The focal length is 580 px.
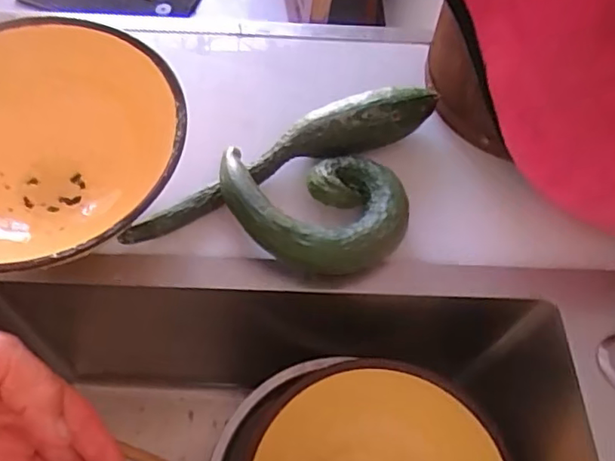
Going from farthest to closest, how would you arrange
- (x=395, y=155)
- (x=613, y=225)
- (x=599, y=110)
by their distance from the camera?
1. (x=395, y=155)
2. (x=613, y=225)
3. (x=599, y=110)

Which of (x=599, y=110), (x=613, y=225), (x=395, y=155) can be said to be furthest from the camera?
(x=395, y=155)

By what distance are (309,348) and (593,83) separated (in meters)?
0.275

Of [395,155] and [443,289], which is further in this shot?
[395,155]

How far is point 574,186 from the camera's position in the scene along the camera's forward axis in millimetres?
374

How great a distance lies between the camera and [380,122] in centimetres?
41.0

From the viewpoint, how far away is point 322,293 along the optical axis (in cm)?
37.4

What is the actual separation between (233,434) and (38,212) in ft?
0.703

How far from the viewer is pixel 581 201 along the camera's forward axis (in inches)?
14.78

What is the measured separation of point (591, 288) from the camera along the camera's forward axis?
0.397 m

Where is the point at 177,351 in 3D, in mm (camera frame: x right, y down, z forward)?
(-105, 97, 464)

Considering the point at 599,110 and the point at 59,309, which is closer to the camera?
the point at 599,110

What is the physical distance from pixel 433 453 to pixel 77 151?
1.082 feet

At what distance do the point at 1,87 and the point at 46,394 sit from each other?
0.692 feet

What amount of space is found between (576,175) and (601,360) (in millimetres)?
112

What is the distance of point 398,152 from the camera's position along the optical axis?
438 millimetres

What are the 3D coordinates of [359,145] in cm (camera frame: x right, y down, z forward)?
(3.6, -6.0, 41.5)

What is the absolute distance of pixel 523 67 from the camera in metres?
0.356

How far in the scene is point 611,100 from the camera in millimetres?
334

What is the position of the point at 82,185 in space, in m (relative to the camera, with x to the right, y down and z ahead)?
(-0.152, -0.031, 0.381)

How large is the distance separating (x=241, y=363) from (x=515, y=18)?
0.327 m

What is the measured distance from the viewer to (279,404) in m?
0.400

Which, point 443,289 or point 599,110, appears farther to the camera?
point 443,289
